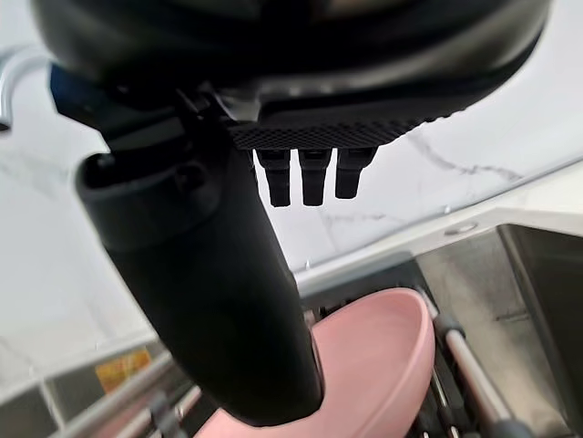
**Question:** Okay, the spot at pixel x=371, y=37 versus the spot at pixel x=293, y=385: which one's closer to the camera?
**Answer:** The spot at pixel x=371, y=37.

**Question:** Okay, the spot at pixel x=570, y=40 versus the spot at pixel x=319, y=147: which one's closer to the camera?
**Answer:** The spot at pixel x=319, y=147.

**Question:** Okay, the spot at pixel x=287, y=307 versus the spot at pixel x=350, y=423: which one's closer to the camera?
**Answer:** The spot at pixel x=287, y=307.

